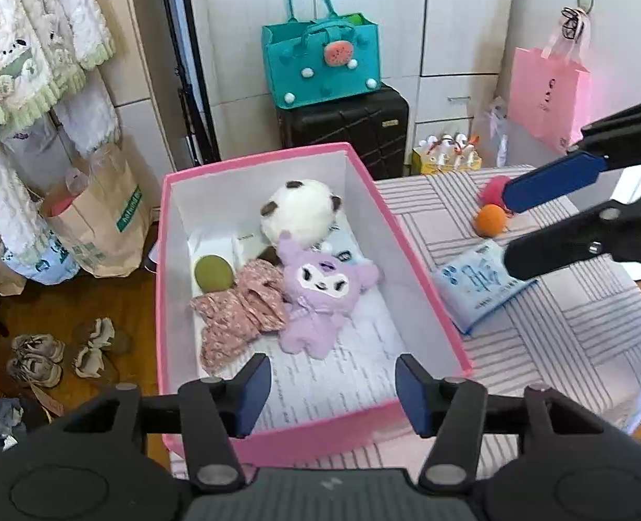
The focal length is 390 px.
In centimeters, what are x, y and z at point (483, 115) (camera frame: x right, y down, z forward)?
(61.2, -55.1, 131.0)

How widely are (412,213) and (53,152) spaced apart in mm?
1268

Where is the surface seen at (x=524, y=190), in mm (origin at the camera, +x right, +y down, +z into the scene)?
(103, -36, 175)

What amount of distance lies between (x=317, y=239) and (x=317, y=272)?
0.047 m

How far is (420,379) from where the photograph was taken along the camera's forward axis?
113 millimetres

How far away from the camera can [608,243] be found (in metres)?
0.107

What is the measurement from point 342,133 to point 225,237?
0.657 m

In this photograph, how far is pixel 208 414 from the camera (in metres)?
0.085

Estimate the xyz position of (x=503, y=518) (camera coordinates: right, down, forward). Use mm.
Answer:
(27, 39, 44)

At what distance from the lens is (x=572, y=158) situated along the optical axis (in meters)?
0.157

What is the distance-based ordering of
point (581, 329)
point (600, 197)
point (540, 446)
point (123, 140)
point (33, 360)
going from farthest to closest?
1. point (123, 140)
2. point (33, 360)
3. point (600, 197)
4. point (581, 329)
5. point (540, 446)

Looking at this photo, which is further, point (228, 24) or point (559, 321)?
point (228, 24)

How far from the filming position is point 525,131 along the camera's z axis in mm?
1155

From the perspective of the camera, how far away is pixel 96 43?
786 mm

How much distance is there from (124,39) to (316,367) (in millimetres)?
1126

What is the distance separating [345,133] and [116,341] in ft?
3.052

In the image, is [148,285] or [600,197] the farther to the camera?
[148,285]

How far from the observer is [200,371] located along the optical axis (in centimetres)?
34.8

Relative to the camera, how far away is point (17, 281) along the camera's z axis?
1.053 m

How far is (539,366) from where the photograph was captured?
0.345 metres

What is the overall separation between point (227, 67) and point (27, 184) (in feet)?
2.913

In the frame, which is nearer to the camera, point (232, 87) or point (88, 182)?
point (88, 182)

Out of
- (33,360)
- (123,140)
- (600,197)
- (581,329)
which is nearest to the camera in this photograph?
(581,329)
